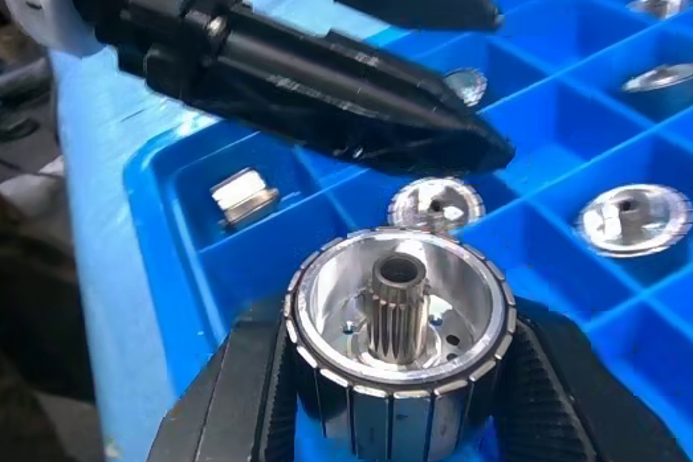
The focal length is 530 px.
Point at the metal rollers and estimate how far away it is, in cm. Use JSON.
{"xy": [398, 343], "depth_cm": 8.2}
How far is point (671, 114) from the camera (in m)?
0.204
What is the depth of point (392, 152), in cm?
11.8
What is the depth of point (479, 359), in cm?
7.6
